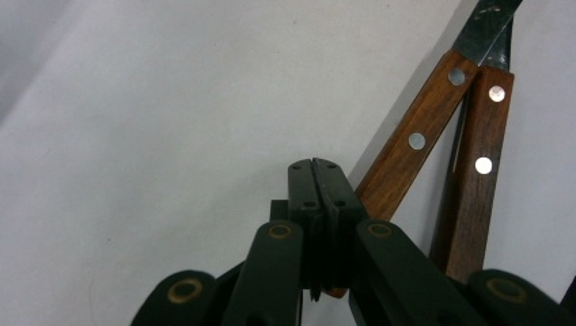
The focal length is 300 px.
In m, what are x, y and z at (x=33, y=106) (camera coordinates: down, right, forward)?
(-0.022, -0.097, 0.112)

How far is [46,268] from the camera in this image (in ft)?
0.35

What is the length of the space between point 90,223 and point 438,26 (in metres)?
0.15

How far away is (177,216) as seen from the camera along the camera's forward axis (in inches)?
4.33

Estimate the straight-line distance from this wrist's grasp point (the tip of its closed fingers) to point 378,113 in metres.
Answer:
0.04

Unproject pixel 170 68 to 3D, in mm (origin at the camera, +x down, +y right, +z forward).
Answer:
(-37, -46, 114)

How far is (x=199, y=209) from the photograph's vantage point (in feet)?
0.36

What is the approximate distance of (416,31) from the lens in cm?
11.8

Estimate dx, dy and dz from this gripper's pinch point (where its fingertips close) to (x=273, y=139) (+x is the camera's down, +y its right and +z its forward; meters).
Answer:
(-0.017, -0.015, 0.000)

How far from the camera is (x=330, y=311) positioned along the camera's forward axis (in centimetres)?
10.2

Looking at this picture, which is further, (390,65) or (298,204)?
(390,65)

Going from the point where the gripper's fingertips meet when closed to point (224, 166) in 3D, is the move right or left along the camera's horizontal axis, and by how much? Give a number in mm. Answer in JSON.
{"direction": "left", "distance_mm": 33}

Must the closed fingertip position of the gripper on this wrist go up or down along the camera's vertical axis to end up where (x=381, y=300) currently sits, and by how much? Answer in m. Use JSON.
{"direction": "down", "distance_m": 0.019}

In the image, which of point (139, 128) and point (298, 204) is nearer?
point (298, 204)

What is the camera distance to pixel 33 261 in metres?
0.11

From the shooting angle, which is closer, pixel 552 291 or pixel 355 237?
pixel 355 237

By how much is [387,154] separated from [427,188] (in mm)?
23

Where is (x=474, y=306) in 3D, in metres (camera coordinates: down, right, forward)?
(0.026, 0.034, 0.053)

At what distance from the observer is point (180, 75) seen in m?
0.11

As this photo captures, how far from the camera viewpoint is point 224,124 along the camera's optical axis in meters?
0.11

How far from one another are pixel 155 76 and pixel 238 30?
0.04 meters

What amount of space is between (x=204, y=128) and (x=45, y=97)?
62mm

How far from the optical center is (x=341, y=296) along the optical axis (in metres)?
0.09

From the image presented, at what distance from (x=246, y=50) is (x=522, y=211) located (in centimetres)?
12.5

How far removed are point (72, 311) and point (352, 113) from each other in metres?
0.13
